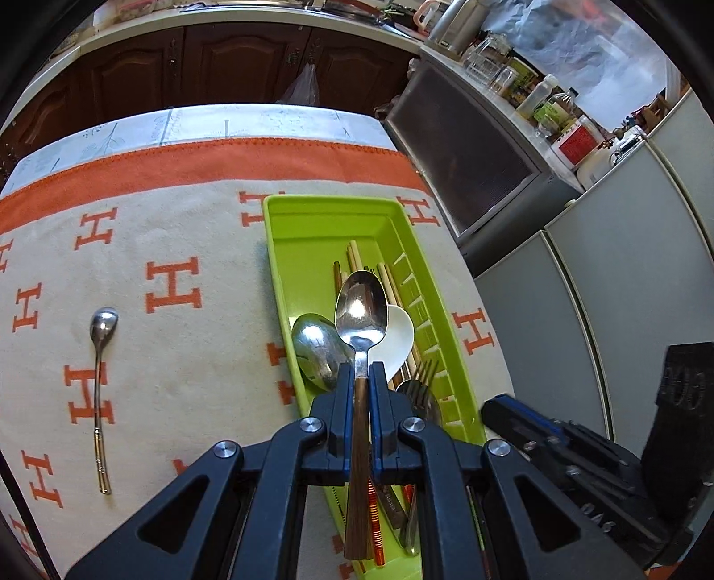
* **the point at (376,368) vs the point at (333,316) nearer camera:** The point at (376,368).
* **the point at (562,284) camera distance:** 44 cm.
* **the point at (265,75) depth:** 58 cm.
